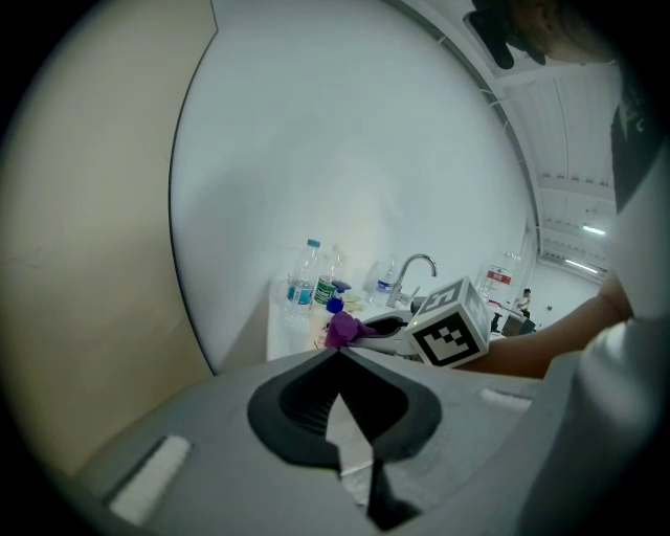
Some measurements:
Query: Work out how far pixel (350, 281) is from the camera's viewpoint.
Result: I'd say 25.4 inches.
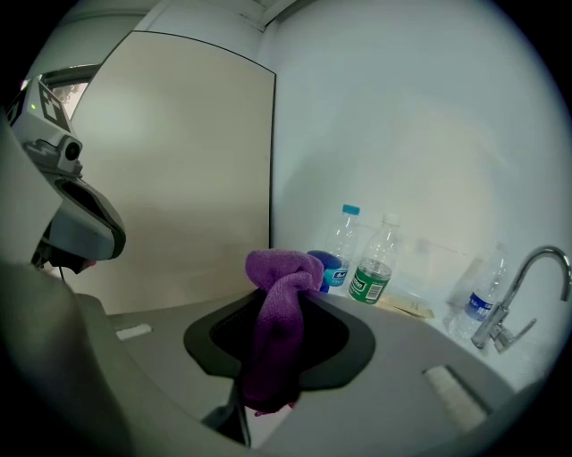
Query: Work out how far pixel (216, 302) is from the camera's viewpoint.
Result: I'd say 2.9 inches.
